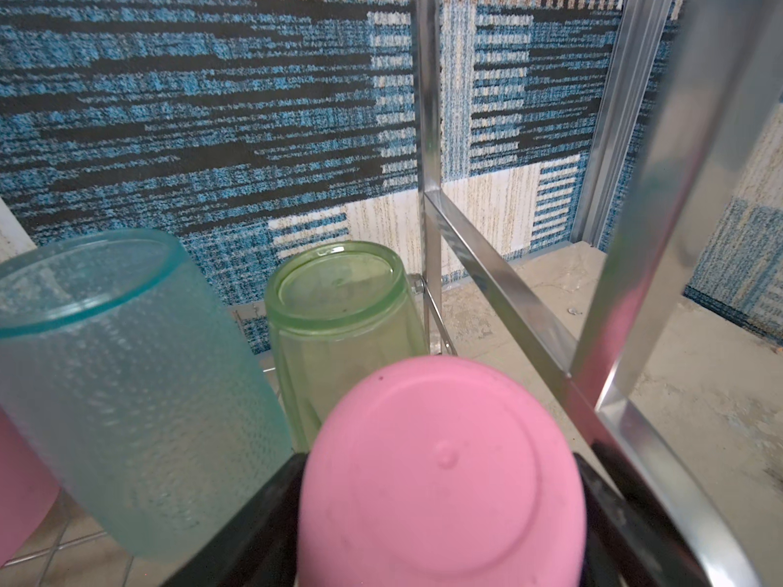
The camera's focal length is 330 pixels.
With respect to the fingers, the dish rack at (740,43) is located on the right.
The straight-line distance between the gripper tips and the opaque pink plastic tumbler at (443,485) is 30 millimetres.
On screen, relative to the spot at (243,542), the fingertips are higher.
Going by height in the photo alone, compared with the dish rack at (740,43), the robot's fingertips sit lower.
